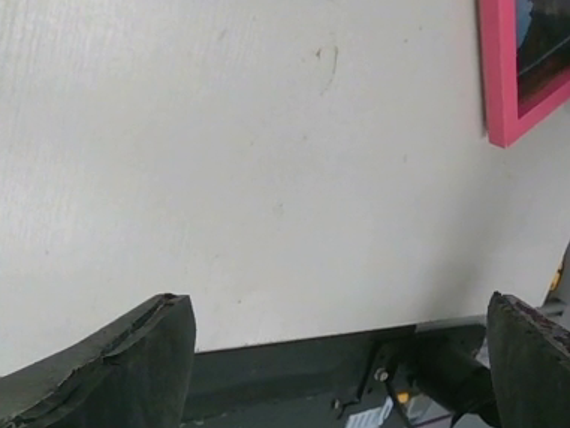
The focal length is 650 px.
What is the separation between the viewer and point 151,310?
0.129m

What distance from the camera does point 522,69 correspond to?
0.596m

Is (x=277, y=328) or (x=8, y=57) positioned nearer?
(x=8, y=57)

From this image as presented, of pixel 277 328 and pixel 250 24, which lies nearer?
pixel 250 24

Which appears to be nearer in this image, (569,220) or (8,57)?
(8,57)

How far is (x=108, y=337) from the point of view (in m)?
0.113

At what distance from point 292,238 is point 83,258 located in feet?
0.540

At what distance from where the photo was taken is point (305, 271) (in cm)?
53.2

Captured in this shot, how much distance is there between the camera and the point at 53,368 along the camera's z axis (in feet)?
0.322

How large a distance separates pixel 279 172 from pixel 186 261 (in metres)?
0.092

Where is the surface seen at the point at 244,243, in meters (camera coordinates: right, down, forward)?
(-0.030, 0.022, 0.479)

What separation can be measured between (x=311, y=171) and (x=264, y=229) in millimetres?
58

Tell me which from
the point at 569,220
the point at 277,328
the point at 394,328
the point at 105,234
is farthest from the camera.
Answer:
the point at 569,220

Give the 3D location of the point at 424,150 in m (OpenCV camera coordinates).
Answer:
(0.123, -0.056, 0.562)

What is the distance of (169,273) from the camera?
0.450 m

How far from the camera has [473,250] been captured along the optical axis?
2.227 ft

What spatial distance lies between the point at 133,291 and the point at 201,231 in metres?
0.060

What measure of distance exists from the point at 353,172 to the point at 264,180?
8.9 centimetres

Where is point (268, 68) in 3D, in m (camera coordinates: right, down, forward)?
(-0.011, -0.097, 0.434)

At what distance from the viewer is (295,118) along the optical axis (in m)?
0.463

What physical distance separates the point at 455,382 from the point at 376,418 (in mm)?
100

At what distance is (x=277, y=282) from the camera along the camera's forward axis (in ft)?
1.694

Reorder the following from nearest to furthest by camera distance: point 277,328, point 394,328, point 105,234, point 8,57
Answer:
1. point 8,57
2. point 105,234
3. point 277,328
4. point 394,328
